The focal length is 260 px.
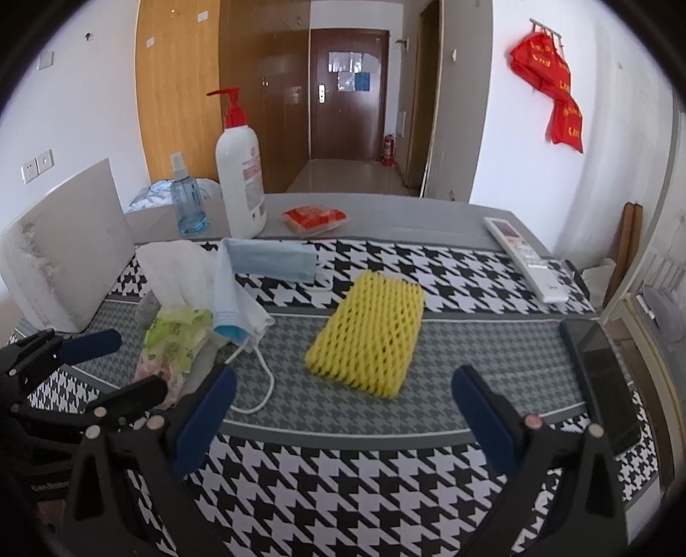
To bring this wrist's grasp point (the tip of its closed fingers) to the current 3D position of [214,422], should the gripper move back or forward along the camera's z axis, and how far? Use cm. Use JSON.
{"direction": "back", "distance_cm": 4.8}

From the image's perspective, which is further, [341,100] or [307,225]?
[341,100]

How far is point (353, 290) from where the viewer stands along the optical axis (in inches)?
9.18

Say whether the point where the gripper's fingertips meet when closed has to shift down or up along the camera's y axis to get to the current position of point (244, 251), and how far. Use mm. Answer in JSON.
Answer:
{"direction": "up", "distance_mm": 72}

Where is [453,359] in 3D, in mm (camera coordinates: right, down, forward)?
(89, 56, 195)

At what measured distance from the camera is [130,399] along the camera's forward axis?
0.093 meters

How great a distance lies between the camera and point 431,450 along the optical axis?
5.56 inches

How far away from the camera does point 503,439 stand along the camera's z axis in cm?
6.1

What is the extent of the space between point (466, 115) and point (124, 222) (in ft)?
4.925

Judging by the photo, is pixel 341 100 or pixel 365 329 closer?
pixel 365 329

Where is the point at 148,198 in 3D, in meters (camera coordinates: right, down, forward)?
(-1.121, -0.534, 1.126)

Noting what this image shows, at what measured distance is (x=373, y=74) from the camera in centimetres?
257.3

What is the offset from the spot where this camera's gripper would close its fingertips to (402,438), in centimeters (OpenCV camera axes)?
(3.7, 6.0, 1.9)

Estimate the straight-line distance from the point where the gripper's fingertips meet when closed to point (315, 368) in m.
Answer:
0.058

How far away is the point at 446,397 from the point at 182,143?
5.275 ft

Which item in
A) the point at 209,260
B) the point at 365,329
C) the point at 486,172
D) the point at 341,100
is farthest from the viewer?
the point at 341,100

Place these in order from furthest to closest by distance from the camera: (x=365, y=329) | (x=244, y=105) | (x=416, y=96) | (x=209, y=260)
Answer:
(x=416, y=96) → (x=244, y=105) → (x=209, y=260) → (x=365, y=329)

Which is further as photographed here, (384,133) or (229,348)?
(384,133)

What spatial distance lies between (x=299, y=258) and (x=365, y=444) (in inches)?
6.65

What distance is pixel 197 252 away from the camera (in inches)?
9.00

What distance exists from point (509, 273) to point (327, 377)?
0.846 ft

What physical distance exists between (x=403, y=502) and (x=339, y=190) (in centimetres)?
261.8

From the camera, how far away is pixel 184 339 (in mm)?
161

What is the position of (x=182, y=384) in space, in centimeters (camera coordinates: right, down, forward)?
(-11.4, 6.6, 15.1)

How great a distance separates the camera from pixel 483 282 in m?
0.269

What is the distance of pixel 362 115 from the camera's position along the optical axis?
9.849 feet

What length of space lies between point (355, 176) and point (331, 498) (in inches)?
121.45
